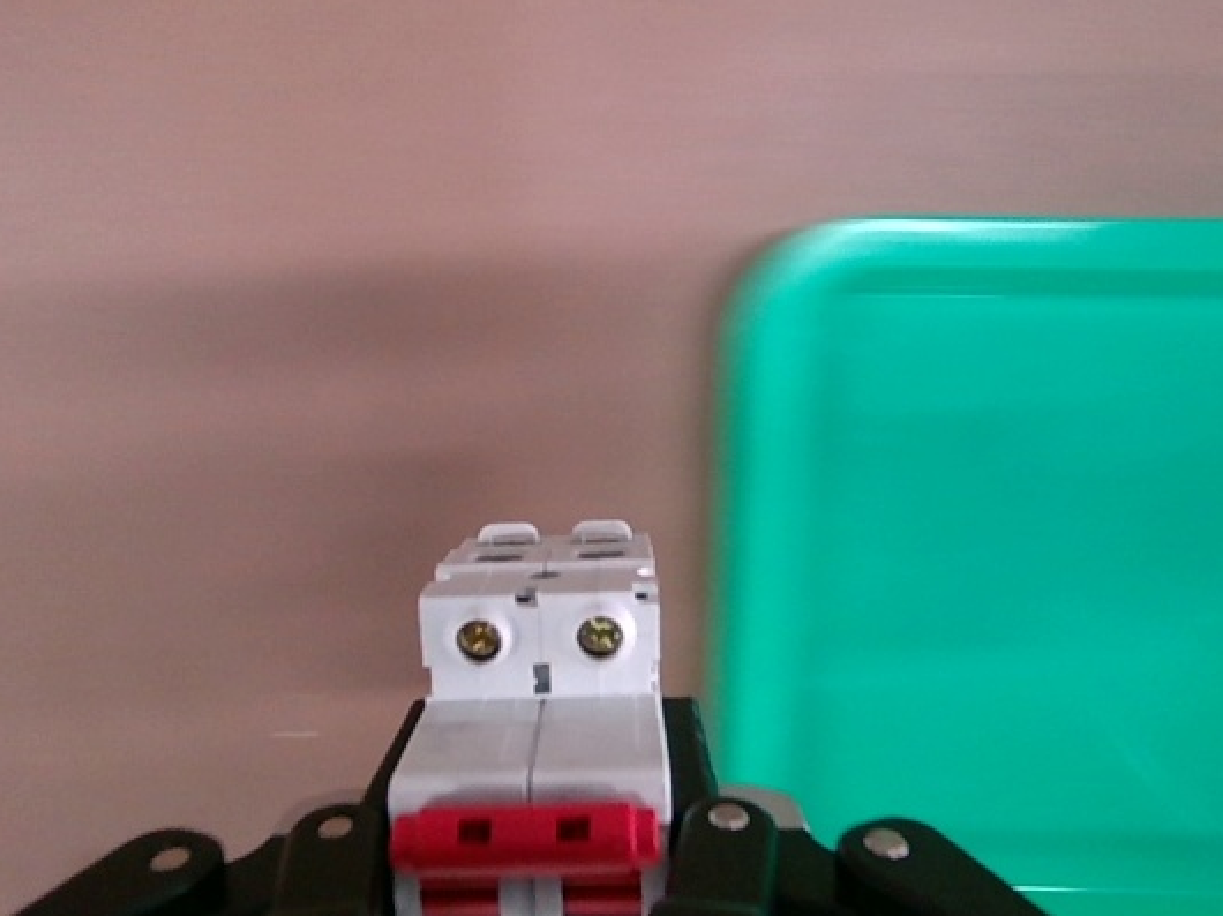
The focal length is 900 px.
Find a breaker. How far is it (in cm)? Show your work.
Position in the image: (531, 790)
Edges: (409, 745), (665, 745)
Size in pixels = 665 - 409 = 256 px
True size ≈ 3.4 cm
Distance = focal length * true size / size in pixels = 900 * 3.4 / 256 = 12.0 cm
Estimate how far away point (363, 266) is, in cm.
27.5
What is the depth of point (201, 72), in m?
0.263
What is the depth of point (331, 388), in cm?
28.4
